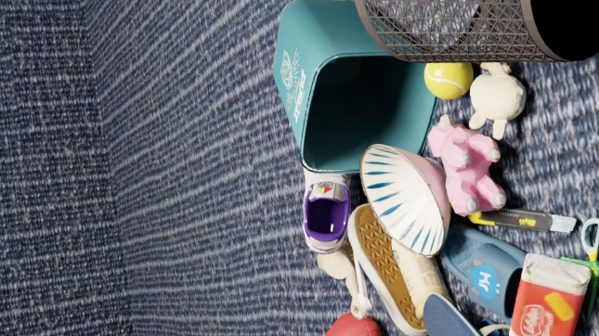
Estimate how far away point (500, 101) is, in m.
1.04
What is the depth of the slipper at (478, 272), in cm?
112.8
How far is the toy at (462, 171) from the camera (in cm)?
112.3
